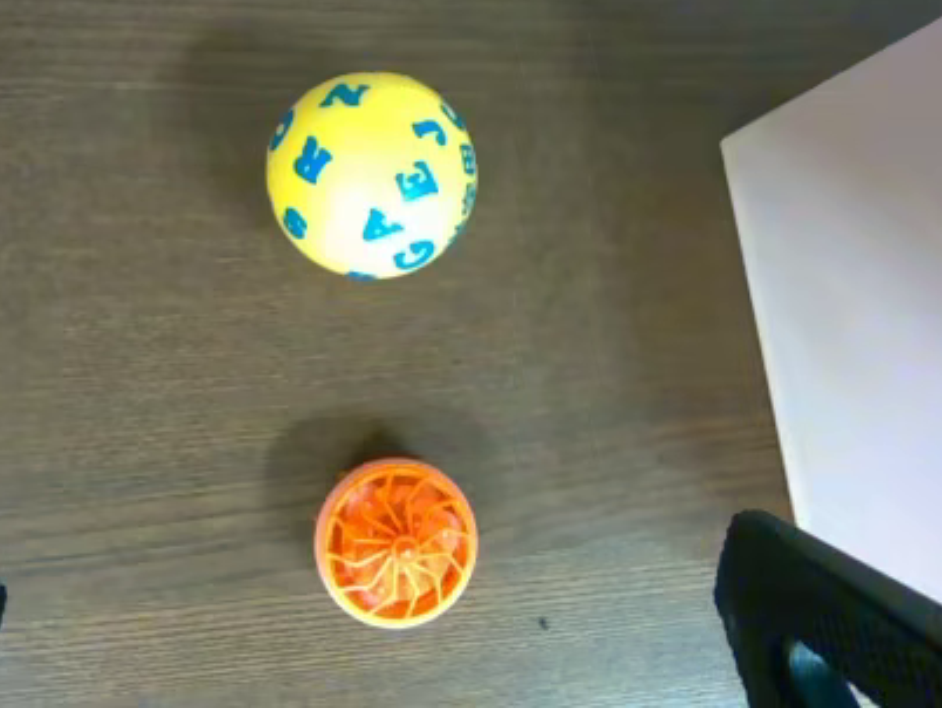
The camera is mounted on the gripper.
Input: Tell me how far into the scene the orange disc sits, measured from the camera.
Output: Around 237mm
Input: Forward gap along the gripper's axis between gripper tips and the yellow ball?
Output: Around 141mm
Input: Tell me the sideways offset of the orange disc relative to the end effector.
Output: Right 10mm
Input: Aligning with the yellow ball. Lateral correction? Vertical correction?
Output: Right 2mm / up 13mm
